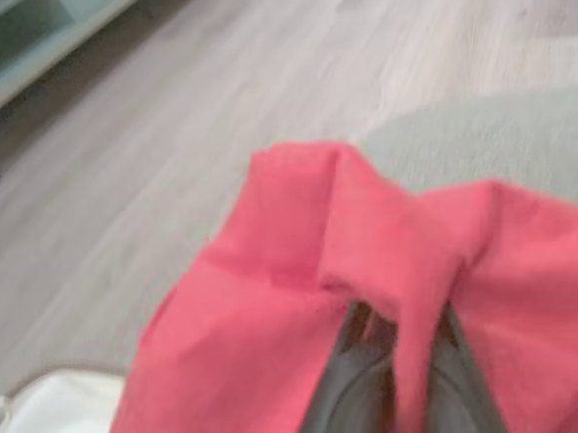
The photo places point (40, 133) at a depth of 1.63 metres.
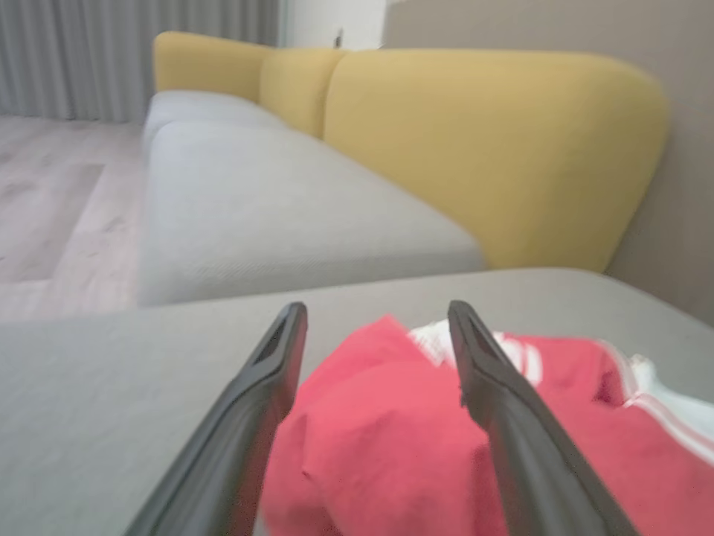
The photo places point (290, 227) at a depth of 0.56 metres.
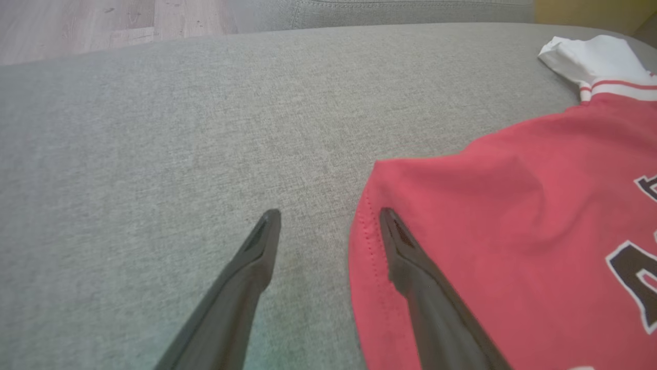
The photo places point (193, 276) at a depth of 0.11 metres.
